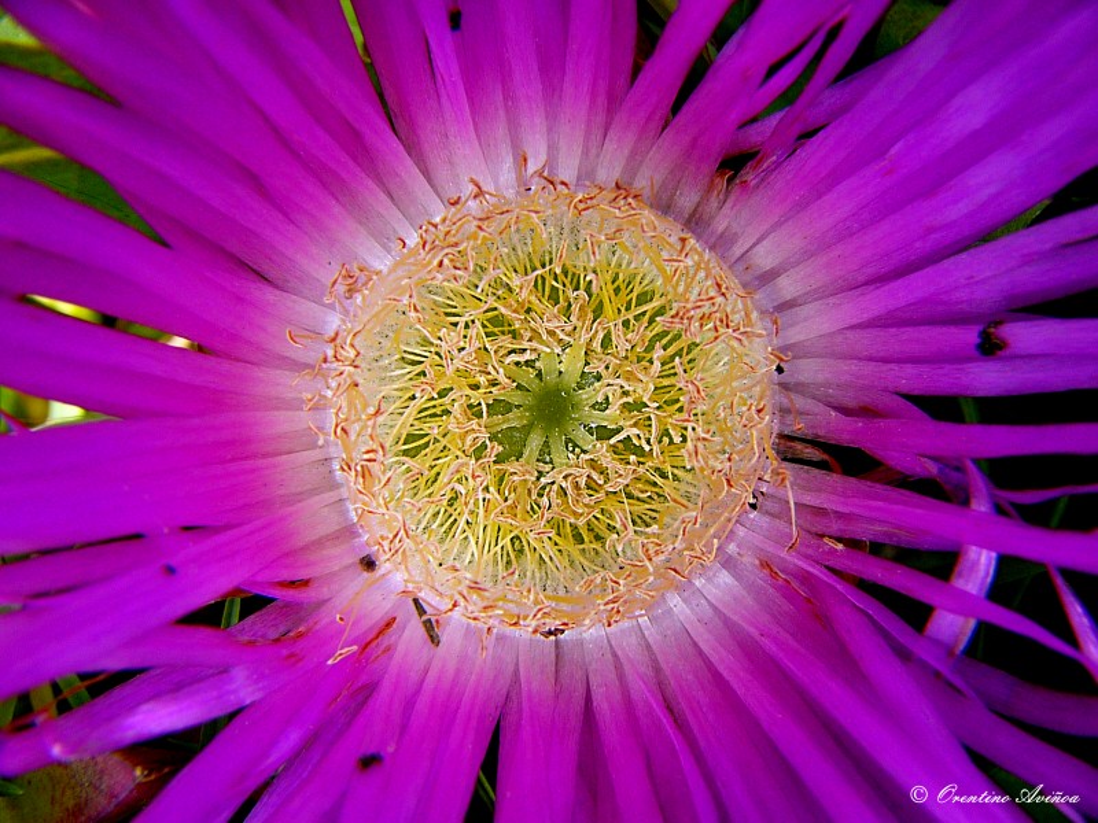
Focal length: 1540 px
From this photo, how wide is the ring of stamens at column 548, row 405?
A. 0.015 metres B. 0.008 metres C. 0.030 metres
C. 0.030 metres
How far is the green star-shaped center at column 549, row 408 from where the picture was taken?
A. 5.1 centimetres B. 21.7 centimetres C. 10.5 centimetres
C. 10.5 centimetres
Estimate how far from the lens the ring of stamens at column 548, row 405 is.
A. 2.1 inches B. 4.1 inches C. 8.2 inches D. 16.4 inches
B. 4.1 inches
